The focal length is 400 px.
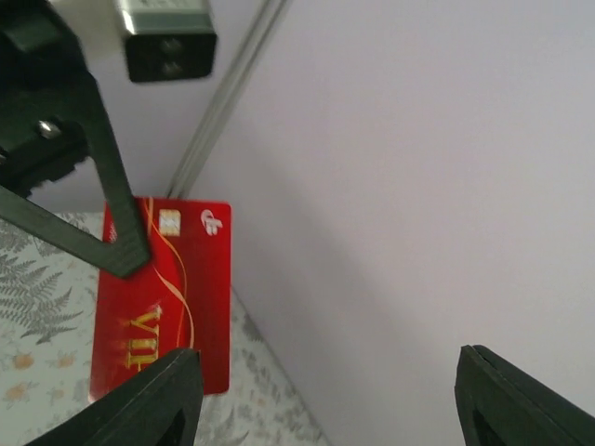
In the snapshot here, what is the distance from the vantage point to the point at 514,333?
1.424ft

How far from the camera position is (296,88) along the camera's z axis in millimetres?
635

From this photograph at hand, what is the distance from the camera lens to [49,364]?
50.0 centimetres

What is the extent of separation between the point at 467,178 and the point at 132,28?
1.312 feet

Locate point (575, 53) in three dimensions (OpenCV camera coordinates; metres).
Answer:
(0.284, -0.173, 0.386)

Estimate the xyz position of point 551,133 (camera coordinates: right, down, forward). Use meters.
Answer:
(0.269, -0.095, 0.403)

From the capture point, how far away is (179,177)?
0.816 metres

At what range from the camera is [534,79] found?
0.412m

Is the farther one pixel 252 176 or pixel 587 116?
pixel 252 176

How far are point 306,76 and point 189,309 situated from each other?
1.722ft

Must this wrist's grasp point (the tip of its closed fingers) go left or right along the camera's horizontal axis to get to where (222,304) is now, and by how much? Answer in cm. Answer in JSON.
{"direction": "left", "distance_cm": 4.1}

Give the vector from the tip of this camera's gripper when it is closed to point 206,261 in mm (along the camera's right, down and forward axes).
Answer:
(-48, -18, 85)

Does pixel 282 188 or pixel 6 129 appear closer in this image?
pixel 6 129

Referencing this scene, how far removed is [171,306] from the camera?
170 mm

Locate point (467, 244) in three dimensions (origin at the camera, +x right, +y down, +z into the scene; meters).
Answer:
(0.204, 0.026, 0.467)

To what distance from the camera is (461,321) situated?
0.474 meters

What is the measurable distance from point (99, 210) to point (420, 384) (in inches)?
24.48

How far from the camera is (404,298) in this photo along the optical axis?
524 millimetres

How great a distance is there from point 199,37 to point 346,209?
0.416 meters

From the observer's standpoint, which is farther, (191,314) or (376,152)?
(376,152)

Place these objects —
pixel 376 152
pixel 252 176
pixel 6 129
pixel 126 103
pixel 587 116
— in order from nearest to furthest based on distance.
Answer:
pixel 6 129 < pixel 587 116 < pixel 376 152 < pixel 126 103 < pixel 252 176

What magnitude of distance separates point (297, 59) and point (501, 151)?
1.154ft

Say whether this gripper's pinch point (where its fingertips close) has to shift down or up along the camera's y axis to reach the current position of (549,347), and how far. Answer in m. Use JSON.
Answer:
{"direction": "down", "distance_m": 0.101}

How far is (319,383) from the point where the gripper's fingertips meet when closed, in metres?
0.581

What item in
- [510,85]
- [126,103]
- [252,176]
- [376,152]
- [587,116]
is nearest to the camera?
[587,116]

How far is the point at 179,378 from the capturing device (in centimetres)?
8.6

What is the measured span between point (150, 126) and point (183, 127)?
6.0cm
